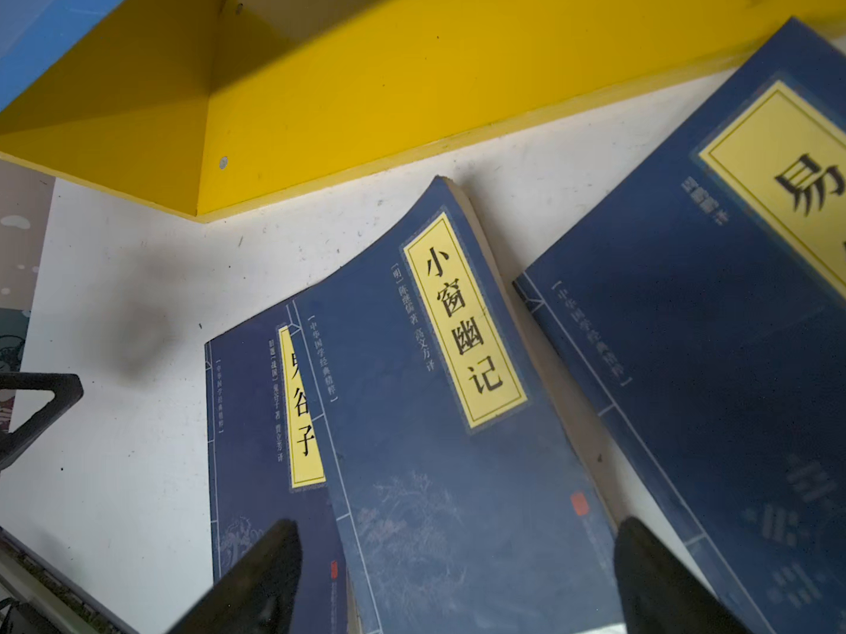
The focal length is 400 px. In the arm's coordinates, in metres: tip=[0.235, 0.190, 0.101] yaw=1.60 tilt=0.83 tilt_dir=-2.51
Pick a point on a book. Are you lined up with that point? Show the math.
Book: pixel (777, 307)
Going straight down, the gripper lands at: (555, 477)
Offset right in the image: about 0.078 m
Offset up in the image: about 0.058 m
Image right, in the arm's axes = (cos(yaw), sin(yaw)) = (cos(1.60), sin(1.60)) = (-0.029, 1.000)
Image up, in the arm's axes = (-sin(yaw), cos(yaw)) = (-1.000, -0.029)
Move = offset right * image right + offset up * image up = 0.078 * (-0.029, 1.000) + 0.058 * (-1.000, -0.029) = (-0.060, 0.076) m
Target = tip + move = (0.235, 0.190) + (-0.060, 0.076) = (0.175, 0.266) m
Length of the move = sqrt((-0.060)^2 + 0.076^2) = 0.097 m
Lined up (within 0.02 m)? 0.097 >= 0.02, so no
